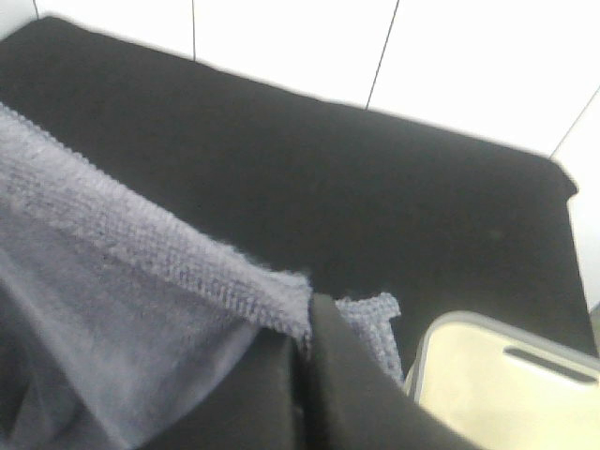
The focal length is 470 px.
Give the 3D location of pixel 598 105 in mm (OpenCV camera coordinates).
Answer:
(447, -155, 711)

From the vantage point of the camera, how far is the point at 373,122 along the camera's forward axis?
80.0 cm

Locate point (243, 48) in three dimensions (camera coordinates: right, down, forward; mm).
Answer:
(-94, -265, 778)

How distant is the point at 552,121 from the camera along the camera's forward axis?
74.1 cm

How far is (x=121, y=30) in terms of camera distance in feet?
2.708

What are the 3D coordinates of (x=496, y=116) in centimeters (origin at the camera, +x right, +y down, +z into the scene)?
(31.4, -14.7, 75.5)

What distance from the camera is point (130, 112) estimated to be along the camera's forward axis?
0.750 meters

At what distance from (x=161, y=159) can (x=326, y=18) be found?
32.3 centimetres

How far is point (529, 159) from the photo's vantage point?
0.796m

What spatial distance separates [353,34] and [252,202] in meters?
0.297

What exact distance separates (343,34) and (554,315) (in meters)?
0.490

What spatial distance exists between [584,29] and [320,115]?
0.389 meters

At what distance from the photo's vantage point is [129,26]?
32.02 inches

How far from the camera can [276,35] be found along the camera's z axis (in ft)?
2.439

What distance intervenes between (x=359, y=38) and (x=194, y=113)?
285 millimetres

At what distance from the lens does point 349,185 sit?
2.329 feet

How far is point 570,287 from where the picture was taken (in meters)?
0.653

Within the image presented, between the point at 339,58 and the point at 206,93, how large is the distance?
0.229 m
